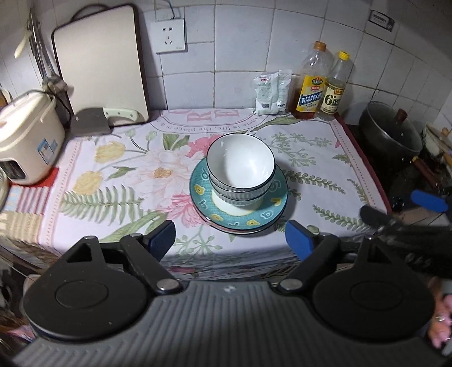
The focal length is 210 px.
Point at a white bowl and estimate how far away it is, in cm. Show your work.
Location: (240, 162)
Endpoints: (207, 169), (273, 155)
Size in pixels = sqrt((273 - 207)^2 + (169 - 155)^2) = 67 px
True size ≈ 11.8 cm
Depth = focal length * true size / size in pixels = 210 * 11.8 / 67 = 37.0 cm
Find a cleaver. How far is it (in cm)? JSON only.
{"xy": [88, 121], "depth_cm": 52.8}
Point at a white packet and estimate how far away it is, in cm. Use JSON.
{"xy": [265, 83], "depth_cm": 55.5}
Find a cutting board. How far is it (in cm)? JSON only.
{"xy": [96, 48], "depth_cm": 40.2}
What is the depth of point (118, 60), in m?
0.443
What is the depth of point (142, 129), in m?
0.574
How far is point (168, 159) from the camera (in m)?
0.512
